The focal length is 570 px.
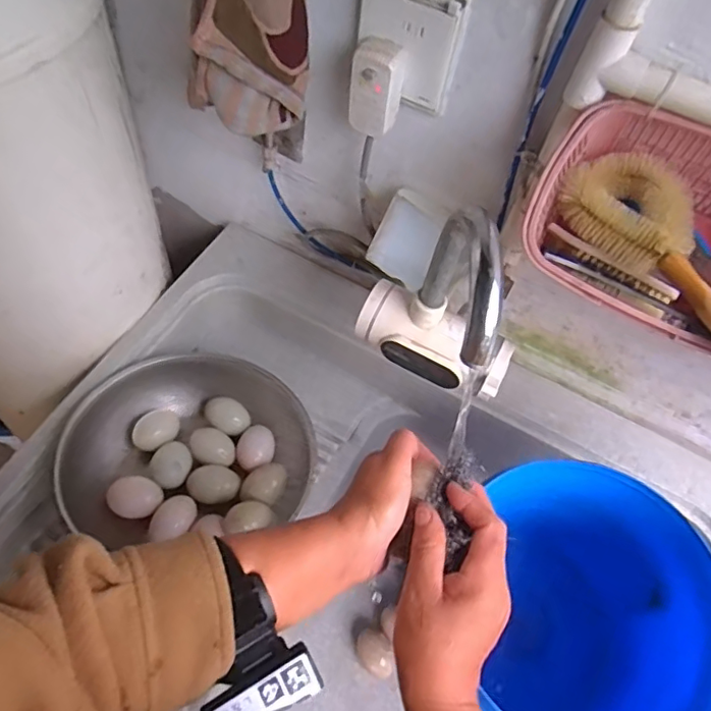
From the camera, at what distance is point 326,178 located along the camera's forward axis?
67.8cm

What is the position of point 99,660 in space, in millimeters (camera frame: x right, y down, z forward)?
(-133, 159, 297)

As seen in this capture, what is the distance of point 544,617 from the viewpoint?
28.15 inches

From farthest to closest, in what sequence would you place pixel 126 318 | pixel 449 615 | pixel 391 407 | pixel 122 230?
pixel 391 407 > pixel 126 318 > pixel 122 230 > pixel 449 615

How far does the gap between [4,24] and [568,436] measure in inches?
26.69

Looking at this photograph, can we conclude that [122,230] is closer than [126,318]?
Yes

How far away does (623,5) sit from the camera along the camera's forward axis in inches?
15.41

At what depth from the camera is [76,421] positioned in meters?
0.635

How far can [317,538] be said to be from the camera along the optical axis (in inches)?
14.77

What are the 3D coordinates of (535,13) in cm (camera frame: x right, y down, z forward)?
(14.0, -26.5, 44.2)

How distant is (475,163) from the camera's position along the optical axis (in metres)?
0.572

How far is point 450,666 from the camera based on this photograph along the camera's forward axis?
0.350 m

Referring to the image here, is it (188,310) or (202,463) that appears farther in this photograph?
(188,310)

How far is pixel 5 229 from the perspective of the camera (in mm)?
506

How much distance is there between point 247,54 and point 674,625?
671mm

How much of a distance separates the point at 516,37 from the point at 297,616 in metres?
0.468

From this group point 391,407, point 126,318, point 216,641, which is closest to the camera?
point 216,641

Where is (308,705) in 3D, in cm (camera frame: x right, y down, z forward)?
(-5.8, 42.9, 69.9)

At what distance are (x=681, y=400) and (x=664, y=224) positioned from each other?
12.56 inches

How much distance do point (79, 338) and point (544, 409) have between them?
563 mm

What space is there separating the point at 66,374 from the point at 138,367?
0.294 ft

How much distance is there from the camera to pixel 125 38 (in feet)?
2.161
